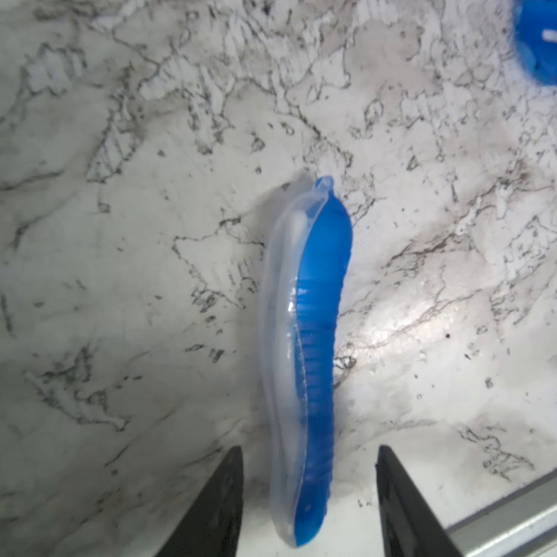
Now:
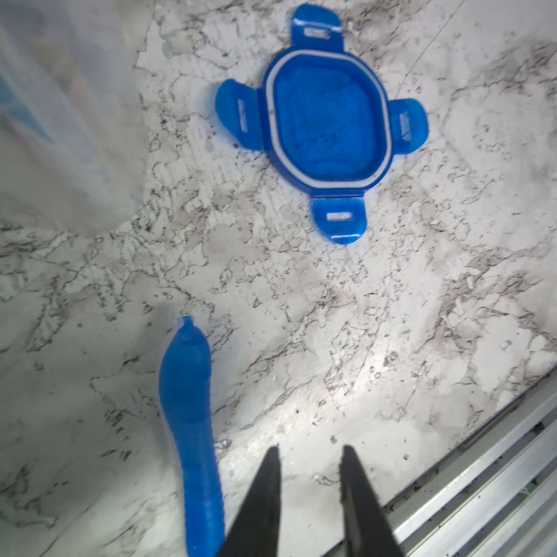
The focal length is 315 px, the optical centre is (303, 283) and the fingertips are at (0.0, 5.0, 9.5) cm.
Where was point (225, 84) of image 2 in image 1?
out of view
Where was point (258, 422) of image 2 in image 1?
[393, 341]
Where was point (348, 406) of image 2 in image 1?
[516, 341]
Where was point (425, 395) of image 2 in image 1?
out of view
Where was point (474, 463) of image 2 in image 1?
out of view
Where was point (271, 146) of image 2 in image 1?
out of view
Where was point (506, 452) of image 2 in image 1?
out of view
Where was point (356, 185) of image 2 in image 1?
out of view
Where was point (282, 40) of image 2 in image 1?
out of view
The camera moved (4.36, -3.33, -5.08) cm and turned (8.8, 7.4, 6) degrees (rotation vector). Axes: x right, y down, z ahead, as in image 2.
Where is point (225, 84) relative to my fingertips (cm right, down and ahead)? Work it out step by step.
In image 1: out of view, so can't triangulate
Depth ≈ 15.7 cm
Right of the camera ≈ -3.9 cm
Down from the camera ≈ -9.3 cm
Offset = (right, down, depth) - fingertips = (-3.9, -9.3, 15.7) - (0.0, 5.0, 9.5) = (-3.9, -14.3, 6.2) cm
Between the fingers? no
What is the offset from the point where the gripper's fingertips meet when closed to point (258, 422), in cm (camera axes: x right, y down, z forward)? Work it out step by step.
In image 1: (393, 341)
Lens distortion: small
With the camera's turn undone = (393, 341) rotated by (-8.8, -7.4, -6) degrees = (361, 382)
Parallax in x = 361 - 258 = 103 px
Pixels from centre = 361 - 303 = 58 px
Depth = (focal length * move right - pixels from centre * move ahead) / parallax = (315 * 4.36 - 58 * (-5.08)) / 103 = (1373.4 - (-294.64)) / 103 = 1668.04 / 103 = 16.2 cm
Right of the camera ≈ -2.3 cm
Down from the camera ≈ 6.7 cm
Offset = (right, down, depth) - fingertips = (-2.3, 6.7, 16.2) - (0.0, 5.0, 9.5) = (-2.3, 1.7, 6.7) cm
Between the fingers? no
